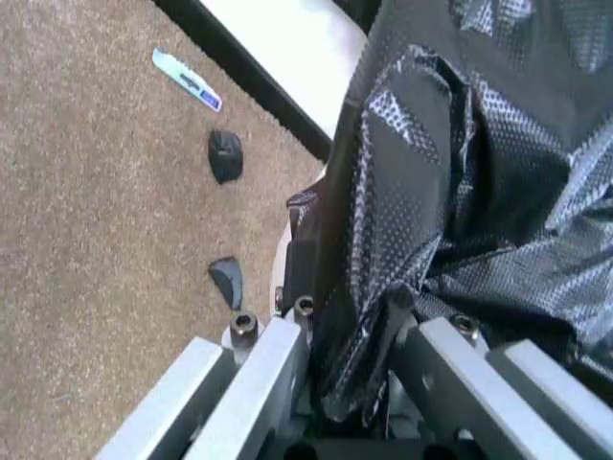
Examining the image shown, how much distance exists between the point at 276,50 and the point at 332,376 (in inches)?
17.68

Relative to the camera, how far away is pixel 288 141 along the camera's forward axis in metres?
0.596

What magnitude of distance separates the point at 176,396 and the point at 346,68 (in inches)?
18.34

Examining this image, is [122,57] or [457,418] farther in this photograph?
[122,57]

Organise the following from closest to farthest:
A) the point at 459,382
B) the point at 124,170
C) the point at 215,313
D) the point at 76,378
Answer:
1. the point at 459,382
2. the point at 76,378
3. the point at 124,170
4. the point at 215,313

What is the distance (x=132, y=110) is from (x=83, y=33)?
78mm

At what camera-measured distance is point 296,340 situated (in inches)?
3.22

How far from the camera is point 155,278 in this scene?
385 millimetres

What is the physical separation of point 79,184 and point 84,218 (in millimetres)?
29

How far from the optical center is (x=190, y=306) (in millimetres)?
414

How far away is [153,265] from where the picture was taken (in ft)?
1.267

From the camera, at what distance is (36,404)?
289mm

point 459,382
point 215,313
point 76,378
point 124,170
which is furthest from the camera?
point 215,313

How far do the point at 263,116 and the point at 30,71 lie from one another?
31.9cm

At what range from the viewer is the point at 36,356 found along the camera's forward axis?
294 mm

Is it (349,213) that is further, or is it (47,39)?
(47,39)

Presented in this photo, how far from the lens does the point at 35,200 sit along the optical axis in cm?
30.9

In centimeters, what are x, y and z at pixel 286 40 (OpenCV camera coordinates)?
(-2.6, -20.8, 45.0)

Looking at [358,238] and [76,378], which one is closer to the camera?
[358,238]

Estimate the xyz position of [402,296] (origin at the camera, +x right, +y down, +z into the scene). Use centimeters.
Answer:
(2.7, 1.3, 8.4)

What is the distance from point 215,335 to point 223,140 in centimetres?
22.0

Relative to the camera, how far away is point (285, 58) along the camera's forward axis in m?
0.475

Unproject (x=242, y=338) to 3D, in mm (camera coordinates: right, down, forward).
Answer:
(-18, 24, 91)
